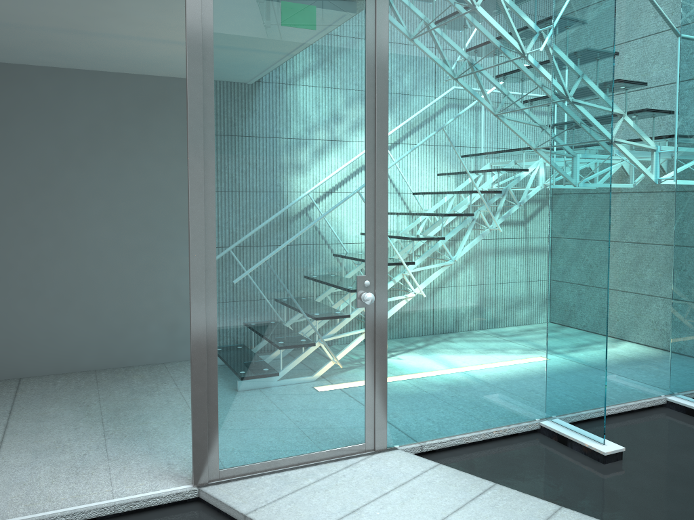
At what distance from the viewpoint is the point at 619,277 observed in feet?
10.8

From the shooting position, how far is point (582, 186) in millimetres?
2864

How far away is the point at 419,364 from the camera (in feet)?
9.15

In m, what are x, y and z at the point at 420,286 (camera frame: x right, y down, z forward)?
(0.34, 0.22, 2.77)

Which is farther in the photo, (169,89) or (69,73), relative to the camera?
(169,89)

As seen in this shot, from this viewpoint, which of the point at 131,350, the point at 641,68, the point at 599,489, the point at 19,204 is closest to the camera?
the point at 599,489

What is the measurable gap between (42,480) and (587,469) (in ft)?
7.60

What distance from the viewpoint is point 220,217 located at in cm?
237

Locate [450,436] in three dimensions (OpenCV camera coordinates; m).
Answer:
(0.50, 0.95, 2.88)

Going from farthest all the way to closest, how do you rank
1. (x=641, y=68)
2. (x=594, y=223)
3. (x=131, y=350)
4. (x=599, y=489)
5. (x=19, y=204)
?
(x=131, y=350), (x=19, y=204), (x=641, y=68), (x=594, y=223), (x=599, y=489)

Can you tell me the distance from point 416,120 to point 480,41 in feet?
1.71

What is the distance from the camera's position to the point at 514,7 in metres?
2.91

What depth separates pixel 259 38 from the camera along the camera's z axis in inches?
94.5

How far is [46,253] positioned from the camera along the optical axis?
12.8ft

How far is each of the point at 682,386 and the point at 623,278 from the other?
0.76 m

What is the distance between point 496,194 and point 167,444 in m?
1.96

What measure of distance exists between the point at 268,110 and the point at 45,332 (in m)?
2.49

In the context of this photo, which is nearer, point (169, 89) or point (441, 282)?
point (441, 282)

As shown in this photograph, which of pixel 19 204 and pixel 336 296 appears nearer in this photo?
pixel 336 296

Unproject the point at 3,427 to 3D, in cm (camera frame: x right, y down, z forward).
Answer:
(-172, 95, 301)

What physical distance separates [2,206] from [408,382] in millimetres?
2789

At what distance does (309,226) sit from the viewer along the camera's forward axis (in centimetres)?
253

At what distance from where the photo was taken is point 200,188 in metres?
2.32
